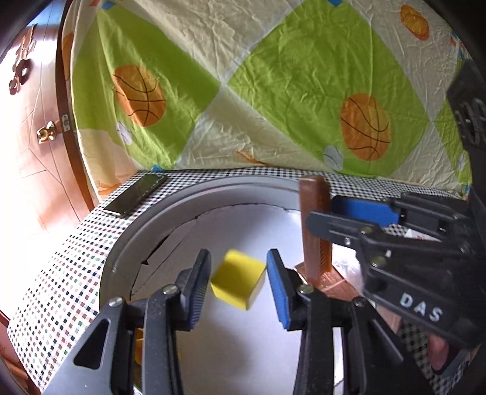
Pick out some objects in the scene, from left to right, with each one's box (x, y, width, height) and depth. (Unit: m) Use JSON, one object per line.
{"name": "round white tray", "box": [100, 176, 203, 219], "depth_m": 0.124}
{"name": "black smartphone", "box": [103, 173, 64, 45], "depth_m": 0.315}
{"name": "yellow plastic object", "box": [210, 250, 56, 60], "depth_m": 0.103}

